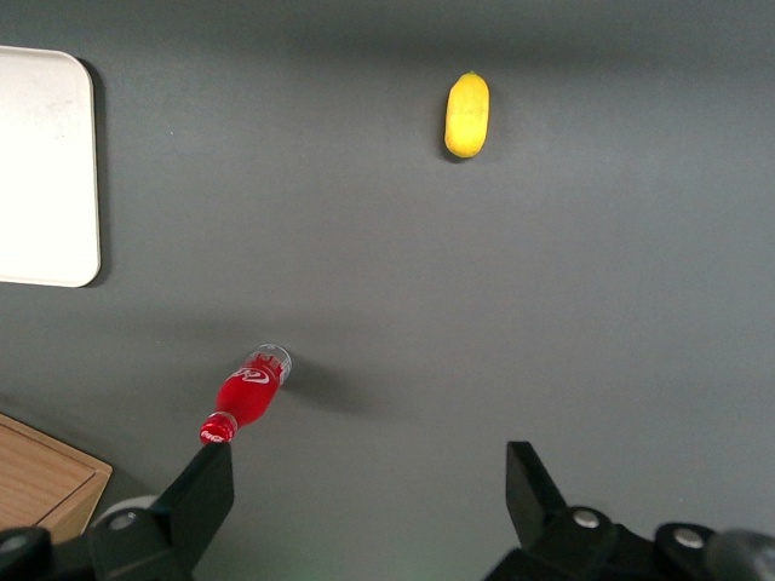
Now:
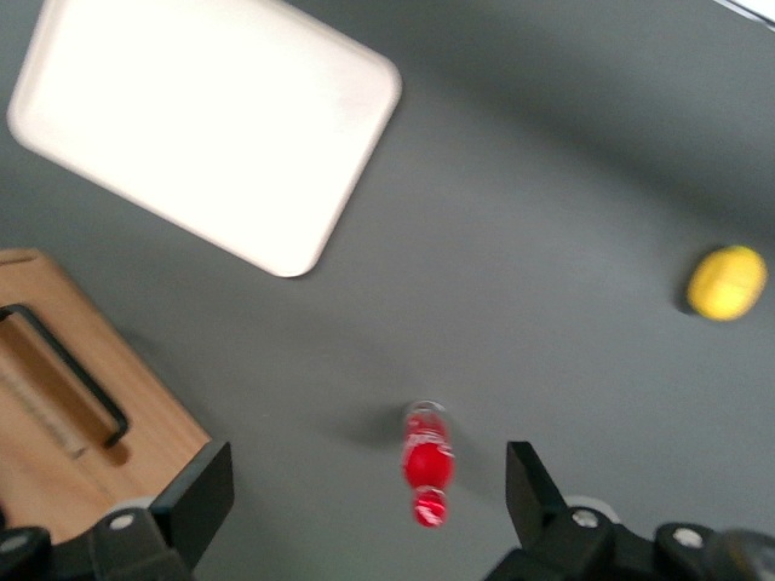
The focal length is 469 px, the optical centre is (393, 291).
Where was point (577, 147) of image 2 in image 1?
[277, 51]
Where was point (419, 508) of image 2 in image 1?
[206, 435]
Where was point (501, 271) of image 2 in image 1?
[269, 197]
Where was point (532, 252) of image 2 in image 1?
[286, 167]
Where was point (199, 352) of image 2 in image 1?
[48, 385]
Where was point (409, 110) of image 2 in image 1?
[114, 87]
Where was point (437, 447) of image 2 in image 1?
[243, 377]
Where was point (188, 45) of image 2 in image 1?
out of view
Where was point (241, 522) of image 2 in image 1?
hidden
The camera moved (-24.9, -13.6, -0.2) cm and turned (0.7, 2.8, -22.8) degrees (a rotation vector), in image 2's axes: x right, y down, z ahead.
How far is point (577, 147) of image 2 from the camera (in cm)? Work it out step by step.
In image 1: (277, 51)
Lens distortion: small
Corrected for the turn = (277, 51) rotated by (-0.7, -2.8, 22.8) degrees = (356, 25)
Parallax in x = 356 - 577 = -221 px
Pixels from centre = 356 - 393 = -37 px
Depth = (focal length * move right - pixels from centre * move ahead) / parallax = (469 * (-24.9) - (-37) * (-0.2)) / (-221) = (-11678.1 - 7.4) / (-221) = -11685.5 / (-221) = 52.9 cm
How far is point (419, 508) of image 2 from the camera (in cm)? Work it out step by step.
In image 1: (206, 435)
Lens distortion: small
Corrected for the turn = (206, 435) rotated by (-0.7, -2.8, 22.8) degrees = (135, 354)
Parallax in x = 135 - 419 = -284 px
Pixels from centre = 135 - 393 = -258 px
Depth = (focal length * move right - pixels from centre * move ahead) / parallax = (469 * (-24.9) - (-258) * (-0.2)) / (-284) = (-11678.1 - 51.6) / (-284) = -11729.7 / (-284) = 41.3 cm
